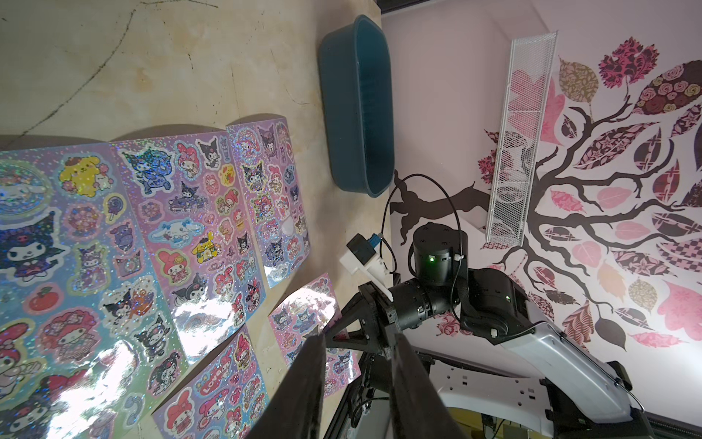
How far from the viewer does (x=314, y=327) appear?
0.341 meters

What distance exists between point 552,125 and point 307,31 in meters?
0.585

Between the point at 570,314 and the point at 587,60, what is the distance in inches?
23.31

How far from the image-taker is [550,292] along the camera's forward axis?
0.680m

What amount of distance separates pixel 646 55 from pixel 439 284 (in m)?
0.623

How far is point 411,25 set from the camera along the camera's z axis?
61.9cm

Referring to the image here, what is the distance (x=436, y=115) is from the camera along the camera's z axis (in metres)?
0.659

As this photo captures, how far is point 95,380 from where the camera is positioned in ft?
0.495

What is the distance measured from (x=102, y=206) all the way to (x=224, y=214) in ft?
0.267

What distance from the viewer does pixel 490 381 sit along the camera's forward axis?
47.3cm

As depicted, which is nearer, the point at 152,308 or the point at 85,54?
the point at 85,54

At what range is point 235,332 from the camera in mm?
249

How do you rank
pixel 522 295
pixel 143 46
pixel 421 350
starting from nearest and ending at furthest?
1. pixel 143 46
2. pixel 522 295
3. pixel 421 350

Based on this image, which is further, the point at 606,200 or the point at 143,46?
the point at 606,200

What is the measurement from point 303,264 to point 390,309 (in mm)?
128

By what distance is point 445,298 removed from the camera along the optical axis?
35.1 cm

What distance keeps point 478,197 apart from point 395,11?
1.666 feet

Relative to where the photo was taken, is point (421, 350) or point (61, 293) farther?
point (421, 350)

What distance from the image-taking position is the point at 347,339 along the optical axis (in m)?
0.354

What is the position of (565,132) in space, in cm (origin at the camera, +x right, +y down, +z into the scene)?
(49.6, -18.8, 56.2)

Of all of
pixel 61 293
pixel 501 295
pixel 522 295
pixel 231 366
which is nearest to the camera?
pixel 61 293

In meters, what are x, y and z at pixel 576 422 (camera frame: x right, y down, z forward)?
(0.329, 0.278, 0.368)

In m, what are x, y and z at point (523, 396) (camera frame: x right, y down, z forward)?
(0.295, 0.283, 0.431)
